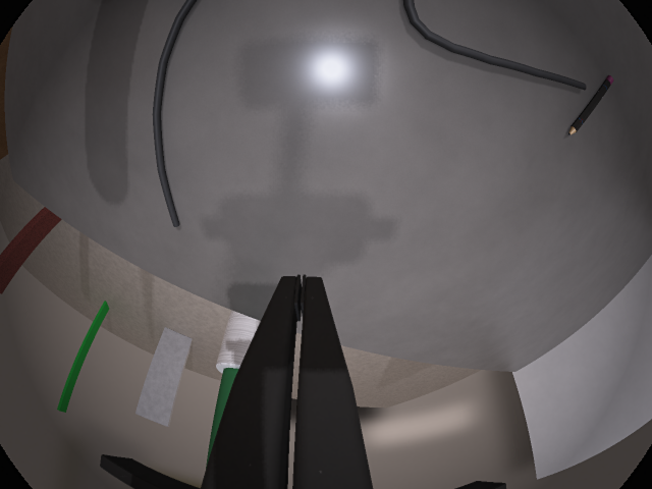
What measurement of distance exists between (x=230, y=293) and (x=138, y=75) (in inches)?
8.49

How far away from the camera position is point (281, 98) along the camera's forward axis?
116 mm

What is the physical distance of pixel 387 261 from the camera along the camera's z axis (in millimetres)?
198

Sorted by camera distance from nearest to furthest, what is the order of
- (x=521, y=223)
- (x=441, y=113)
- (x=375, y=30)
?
(x=375, y=30) < (x=441, y=113) < (x=521, y=223)

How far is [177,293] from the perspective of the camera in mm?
1764

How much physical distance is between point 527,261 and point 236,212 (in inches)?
11.72

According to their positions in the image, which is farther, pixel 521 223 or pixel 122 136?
pixel 521 223

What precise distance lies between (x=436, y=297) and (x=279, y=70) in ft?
0.814

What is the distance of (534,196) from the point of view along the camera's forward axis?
0.149 metres

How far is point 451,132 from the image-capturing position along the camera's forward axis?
0.126 m

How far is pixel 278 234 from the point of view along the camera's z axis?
0.181 meters

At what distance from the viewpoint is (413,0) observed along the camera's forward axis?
7.1 cm

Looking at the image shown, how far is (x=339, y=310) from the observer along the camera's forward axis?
246mm

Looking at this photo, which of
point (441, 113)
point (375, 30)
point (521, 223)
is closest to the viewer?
point (375, 30)

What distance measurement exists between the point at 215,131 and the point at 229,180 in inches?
1.41

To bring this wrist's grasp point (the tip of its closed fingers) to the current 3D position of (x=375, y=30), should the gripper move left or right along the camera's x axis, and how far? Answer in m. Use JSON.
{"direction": "right", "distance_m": 0.037}

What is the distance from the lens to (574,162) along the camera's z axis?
0.121 meters

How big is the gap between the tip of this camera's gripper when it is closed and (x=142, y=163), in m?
0.156

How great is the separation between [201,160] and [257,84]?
0.211ft

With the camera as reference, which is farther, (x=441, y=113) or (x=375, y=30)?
(x=441, y=113)

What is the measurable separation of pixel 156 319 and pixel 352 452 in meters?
2.947

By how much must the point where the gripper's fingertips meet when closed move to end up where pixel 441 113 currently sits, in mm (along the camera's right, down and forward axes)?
(81, -97, 16)

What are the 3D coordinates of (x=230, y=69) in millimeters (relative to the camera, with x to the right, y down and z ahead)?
(-55, -100, 103)

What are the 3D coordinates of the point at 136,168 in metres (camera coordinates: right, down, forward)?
(-0.149, -0.060, 0.138)

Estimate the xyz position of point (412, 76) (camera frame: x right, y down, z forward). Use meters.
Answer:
(0.049, -0.095, 0.106)
